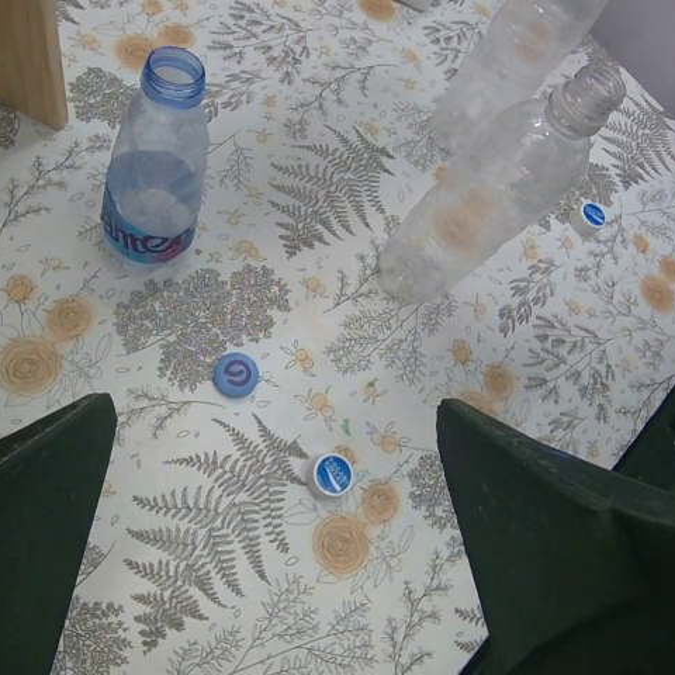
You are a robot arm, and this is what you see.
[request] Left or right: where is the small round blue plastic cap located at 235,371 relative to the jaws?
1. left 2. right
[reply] 1
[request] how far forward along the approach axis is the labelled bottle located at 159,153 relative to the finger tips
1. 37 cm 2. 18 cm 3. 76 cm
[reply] 2
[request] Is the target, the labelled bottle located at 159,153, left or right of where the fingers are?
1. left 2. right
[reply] 1
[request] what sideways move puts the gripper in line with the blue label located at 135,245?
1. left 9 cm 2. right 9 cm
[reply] 1
